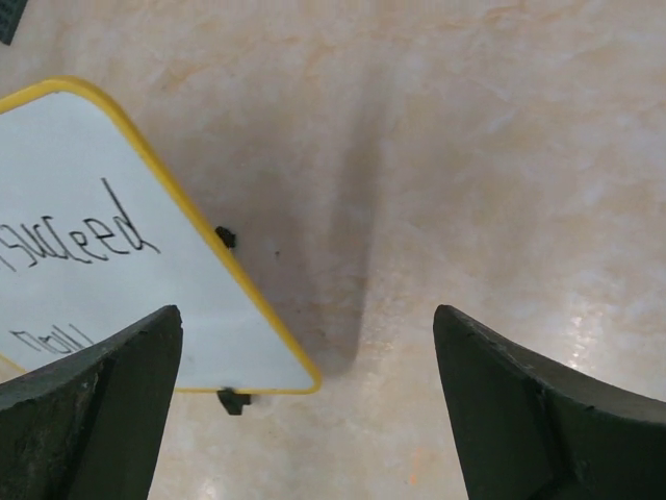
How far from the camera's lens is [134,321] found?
13.22 inches

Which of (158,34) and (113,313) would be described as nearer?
(113,313)

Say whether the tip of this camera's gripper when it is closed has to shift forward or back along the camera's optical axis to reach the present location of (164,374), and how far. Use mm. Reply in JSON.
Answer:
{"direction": "back", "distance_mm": 26}

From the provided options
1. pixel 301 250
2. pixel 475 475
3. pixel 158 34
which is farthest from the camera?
pixel 158 34

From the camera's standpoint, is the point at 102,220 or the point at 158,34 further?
the point at 158,34

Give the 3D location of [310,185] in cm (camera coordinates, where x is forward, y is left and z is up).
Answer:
(40.3, 2.0, 5.7)

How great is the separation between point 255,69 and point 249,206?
0.430 feet

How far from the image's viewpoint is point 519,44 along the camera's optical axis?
1.115ft

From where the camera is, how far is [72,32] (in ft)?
1.72

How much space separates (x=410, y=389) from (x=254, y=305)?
157mm

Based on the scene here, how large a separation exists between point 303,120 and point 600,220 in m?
0.25

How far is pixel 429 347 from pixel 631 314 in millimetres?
141

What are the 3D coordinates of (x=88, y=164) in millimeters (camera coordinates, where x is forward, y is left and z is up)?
(224, 124, 44)

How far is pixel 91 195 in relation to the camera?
9.51 inches

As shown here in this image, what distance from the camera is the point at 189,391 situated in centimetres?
41.1

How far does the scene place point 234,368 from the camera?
362 millimetres

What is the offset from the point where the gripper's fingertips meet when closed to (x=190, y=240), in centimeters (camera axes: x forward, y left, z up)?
(10.3, 7.2, 2.7)

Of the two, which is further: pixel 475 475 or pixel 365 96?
pixel 365 96

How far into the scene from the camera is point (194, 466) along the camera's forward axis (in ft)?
1.46

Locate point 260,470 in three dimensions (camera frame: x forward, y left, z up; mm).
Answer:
(417, 68, -207)

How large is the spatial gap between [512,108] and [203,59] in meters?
0.30

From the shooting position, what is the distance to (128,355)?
99 mm

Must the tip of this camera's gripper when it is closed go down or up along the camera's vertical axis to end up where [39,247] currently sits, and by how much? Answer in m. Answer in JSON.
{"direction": "up", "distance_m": 0.023}

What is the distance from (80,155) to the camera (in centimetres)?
22.1

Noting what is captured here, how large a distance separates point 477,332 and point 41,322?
387 millimetres

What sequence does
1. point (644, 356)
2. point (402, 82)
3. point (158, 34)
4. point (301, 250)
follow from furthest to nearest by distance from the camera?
point (158, 34), point (301, 250), point (402, 82), point (644, 356)

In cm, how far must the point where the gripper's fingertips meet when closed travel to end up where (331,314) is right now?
24.6
